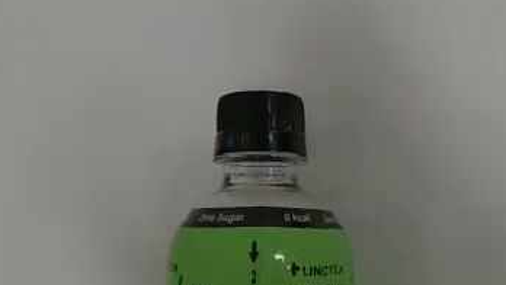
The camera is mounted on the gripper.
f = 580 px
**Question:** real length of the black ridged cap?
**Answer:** About 0.029 meters.

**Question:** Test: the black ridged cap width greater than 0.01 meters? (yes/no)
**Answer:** yes

